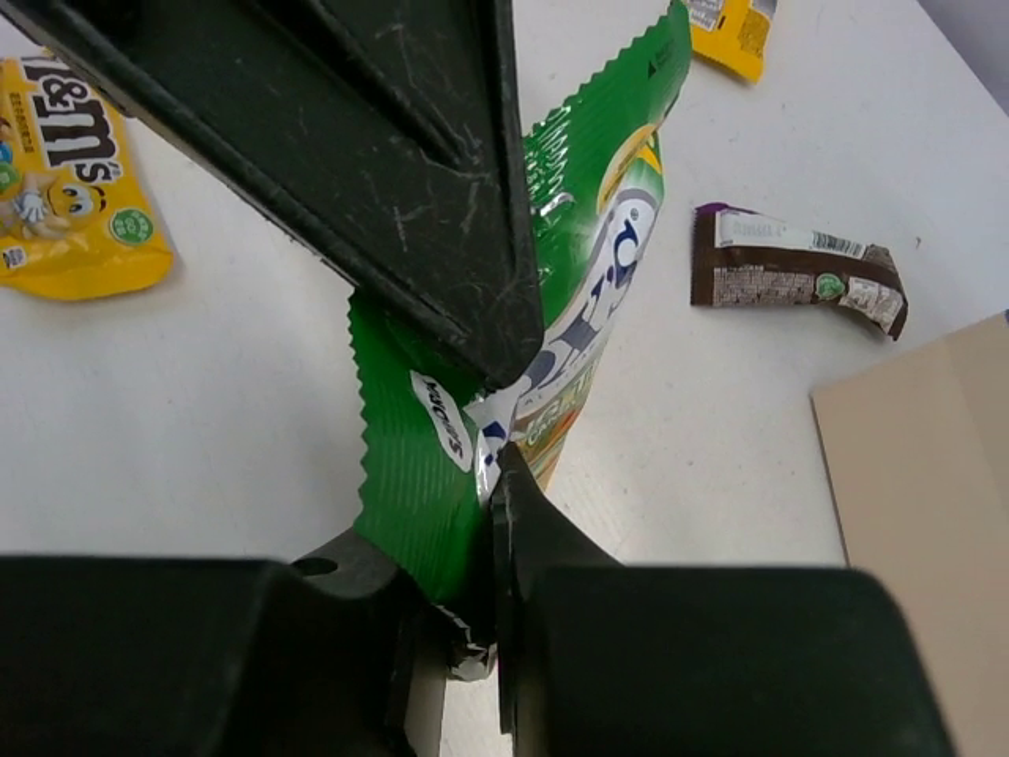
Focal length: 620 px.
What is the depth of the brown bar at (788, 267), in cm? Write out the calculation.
Actual size ~ 12.3 cm
Opposite edges: (691, 251), (904, 287)
Size in the image = sqrt((904 - 691)**2 + (287 - 251)**2) = 216 px
Depth = focal length * actual size / size in the image = 620 * 12.3 / 216 = 35.3 cm
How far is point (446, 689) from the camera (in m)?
0.24
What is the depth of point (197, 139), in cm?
7.4
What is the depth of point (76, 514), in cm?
23.2
